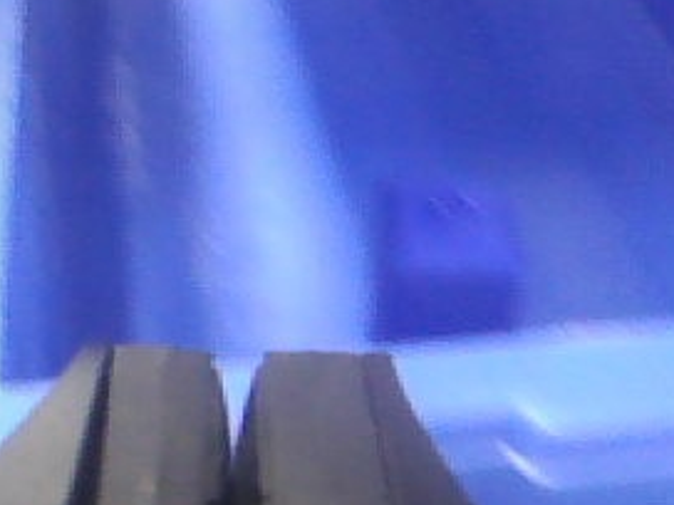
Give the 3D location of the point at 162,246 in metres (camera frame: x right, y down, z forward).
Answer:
(-0.074, -0.002, 0.519)

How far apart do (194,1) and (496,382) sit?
458 mm

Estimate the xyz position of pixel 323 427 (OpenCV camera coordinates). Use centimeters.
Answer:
(-0.1, 1.5, 10.5)

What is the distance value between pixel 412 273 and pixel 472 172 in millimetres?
167

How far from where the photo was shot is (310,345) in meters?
0.481

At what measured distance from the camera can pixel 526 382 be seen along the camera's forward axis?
0.829 ft

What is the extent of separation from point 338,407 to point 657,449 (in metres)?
0.160

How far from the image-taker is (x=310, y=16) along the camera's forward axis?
660 mm

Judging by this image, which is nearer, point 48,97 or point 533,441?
point 533,441

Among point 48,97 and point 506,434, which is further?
point 48,97

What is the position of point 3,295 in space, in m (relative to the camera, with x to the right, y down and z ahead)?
(-0.073, 0.010, 0.265)

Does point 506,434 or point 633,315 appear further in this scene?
point 633,315

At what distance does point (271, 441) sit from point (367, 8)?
0.587m

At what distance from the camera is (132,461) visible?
0.102m

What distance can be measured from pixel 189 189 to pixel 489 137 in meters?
0.146

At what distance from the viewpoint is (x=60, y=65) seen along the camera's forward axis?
0.477 m

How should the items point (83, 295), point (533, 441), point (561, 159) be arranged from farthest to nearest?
point (561, 159), point (83, 295), point (533, 441)

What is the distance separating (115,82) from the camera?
0.607 metres

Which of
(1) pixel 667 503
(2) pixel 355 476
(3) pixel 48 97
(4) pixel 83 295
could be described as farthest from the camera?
(4) pixel 83 295

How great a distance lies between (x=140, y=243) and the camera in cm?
51.9

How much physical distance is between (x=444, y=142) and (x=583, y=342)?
1.090 feet

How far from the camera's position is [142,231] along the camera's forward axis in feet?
1.722

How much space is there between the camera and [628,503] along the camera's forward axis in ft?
0.914
